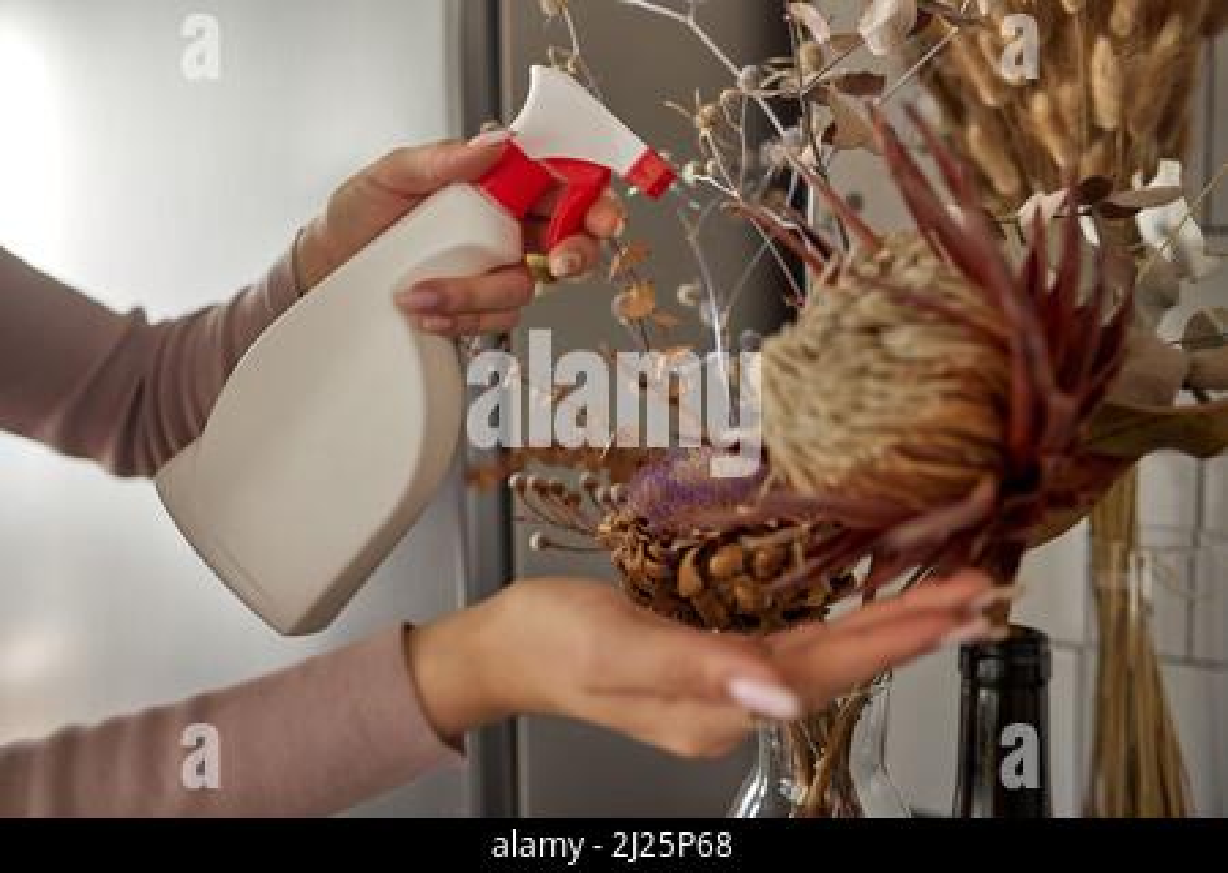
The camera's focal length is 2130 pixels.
[INFO] farther object (the dark glass bottle @ 1005,729 | the dried protea flower @ 940,388): The dark glass bottle
[INFO] the spray bottle cap @ 568,154 z distance from camera: 885 millimeters
[INFO] farther from viewpoint pixel 656,718 vs the clear glass vase @ 825,765: The clear glass vase @ 825,765
[INFO] pixel 495,195 distance to camera: 890 millimeters
[INFO] d_depth(pixel 1095,129, pixel 1101,443): 193 millimeters
